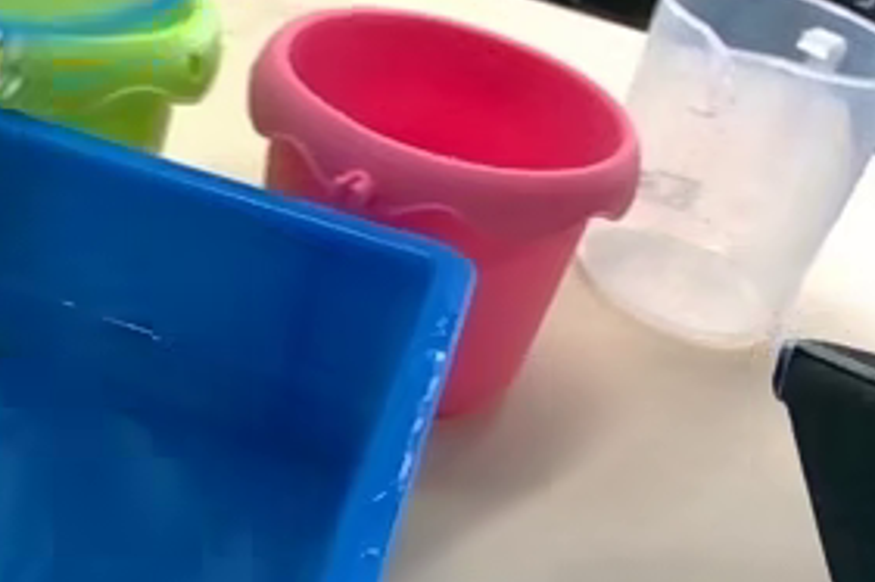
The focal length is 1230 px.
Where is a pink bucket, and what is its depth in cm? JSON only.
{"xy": [347, 129], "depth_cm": 30.7}
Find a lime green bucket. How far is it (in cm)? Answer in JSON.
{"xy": [113, 88], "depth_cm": 31.1}
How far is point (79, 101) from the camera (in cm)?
30.9
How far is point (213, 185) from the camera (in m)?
0.289
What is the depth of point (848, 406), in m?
0.090
